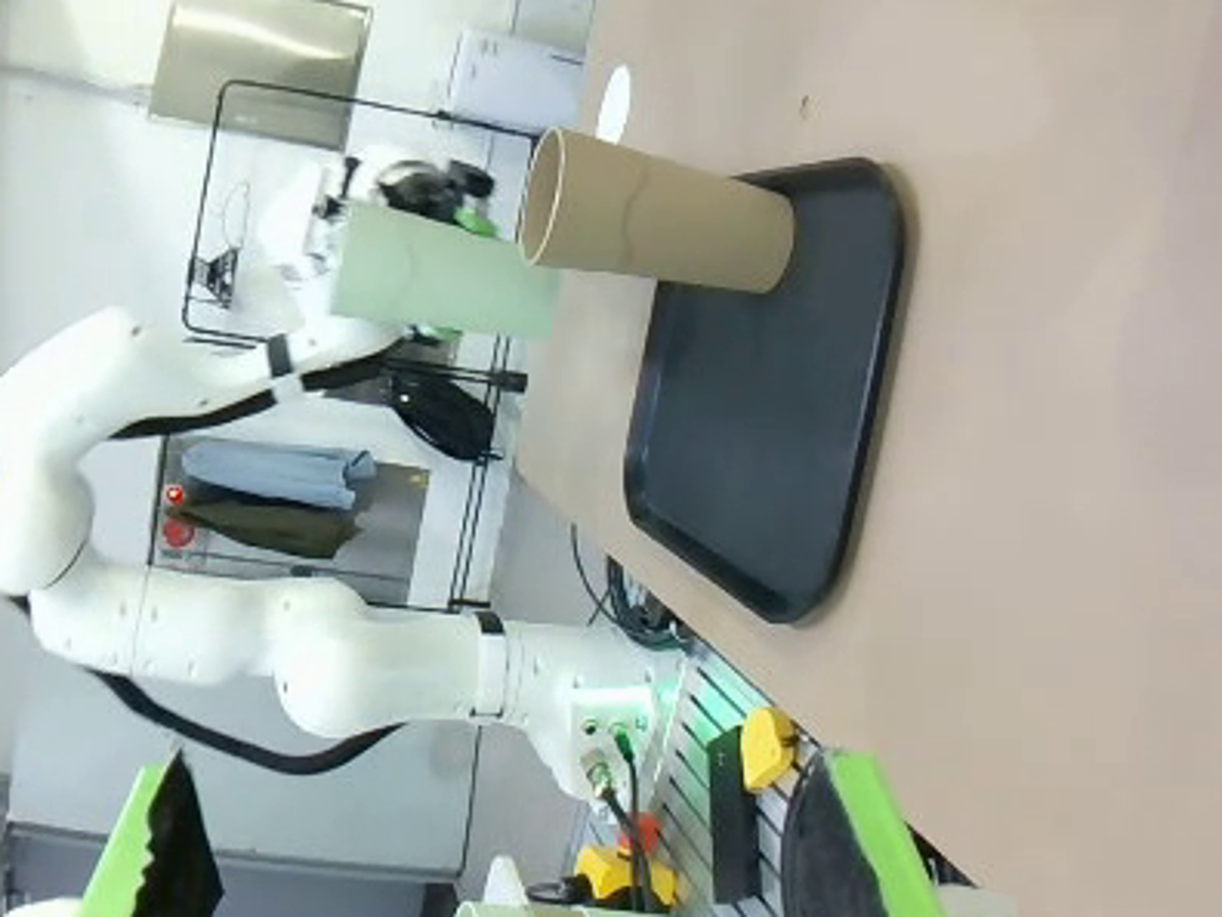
- Measure the width of the cup at (612, 208) from the image.
- roughly 6.9 centimetres
- wondering how long the cup at (612, 208) is
- roughly 16.7 centimetres
